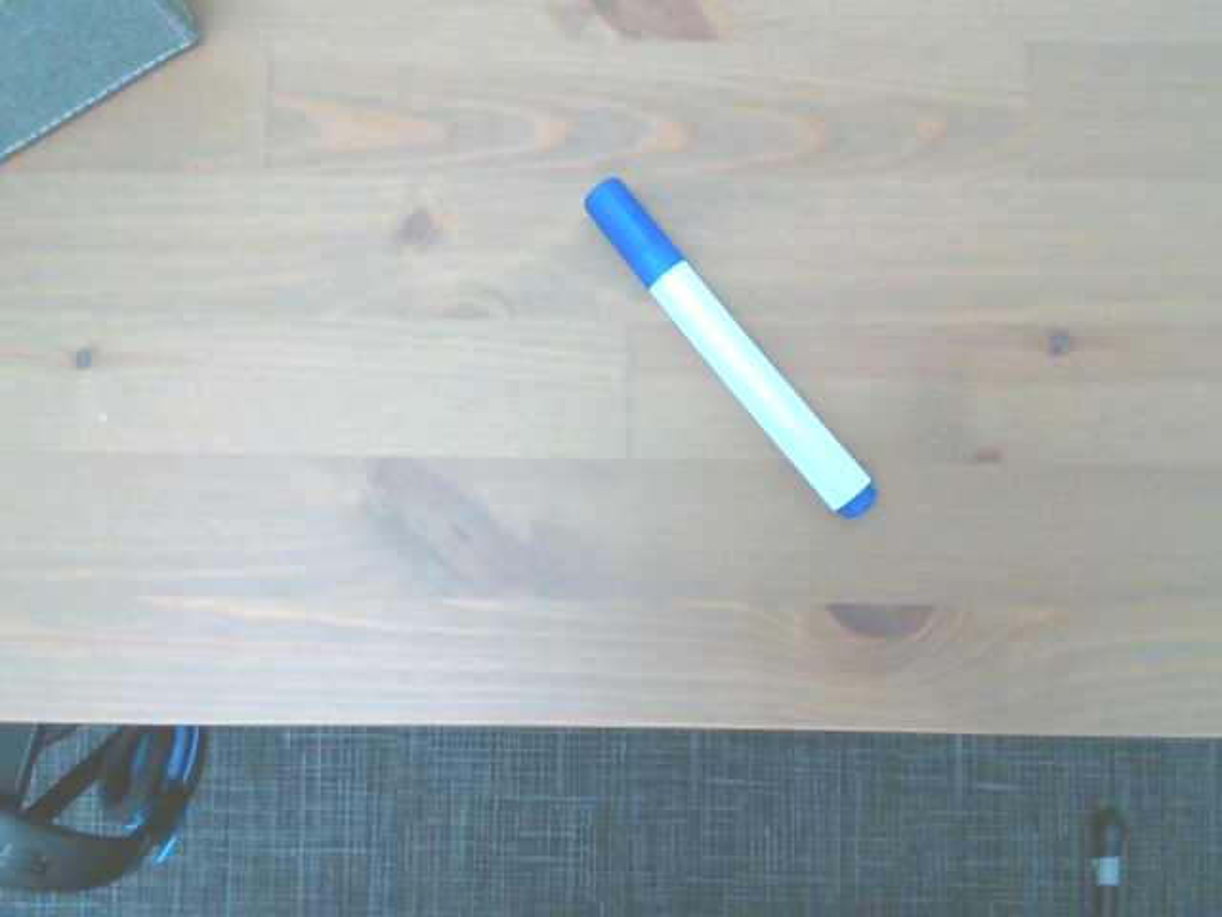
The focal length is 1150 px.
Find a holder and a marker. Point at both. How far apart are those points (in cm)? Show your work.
Holder: pixel (75, 56), depth: about 35.0 cm
Marker: pixel (736, 356), depth: about 35.9 cm
Difference in the image plane: about 21.8 cm
Depth difference = 35.9 - 35.0 = 0.9 cm
Distance = sqrt(difference in the image plane^2 + depth difference^2) = sqrt(21.8^2 + 0.9^2) = 21.8 cm
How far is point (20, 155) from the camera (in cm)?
37.6
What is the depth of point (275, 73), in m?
0.38
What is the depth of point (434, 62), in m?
0.38
